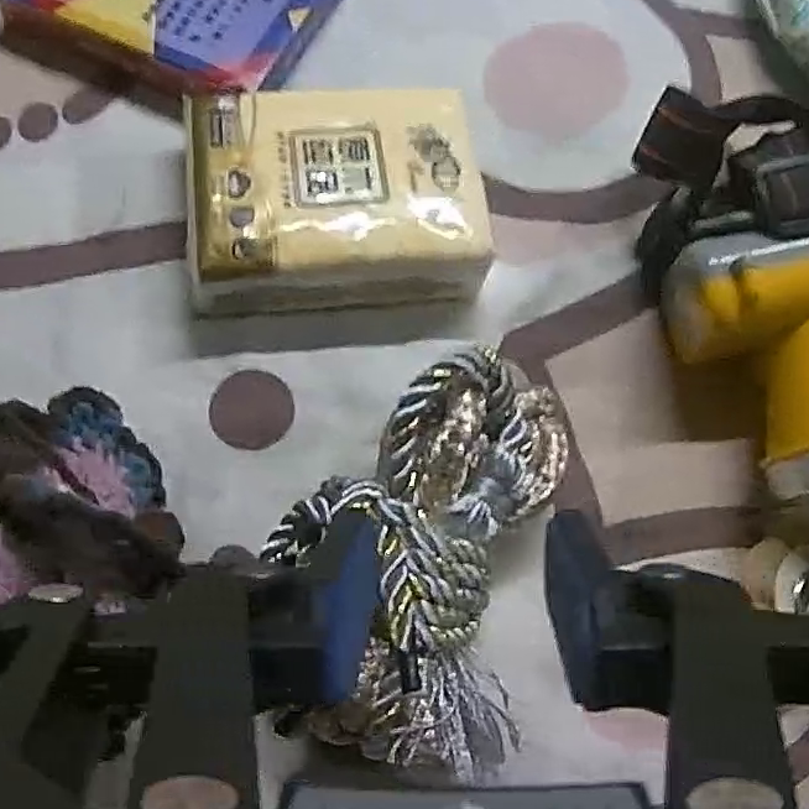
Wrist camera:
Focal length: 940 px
Is the pale yellow box near (323, 199) narrow enough to go between the gripper's fingers at their full opening of 10 centimetres?

Yes

The pale yellow box near (323, 199) stays where it is. Does the multicoloured box near (219, 9) need to move up or down in the image to get there?

Down

Centring the multicoloured box near (219, 9) horizontally in the frame: does it need to travel right or left?

Right

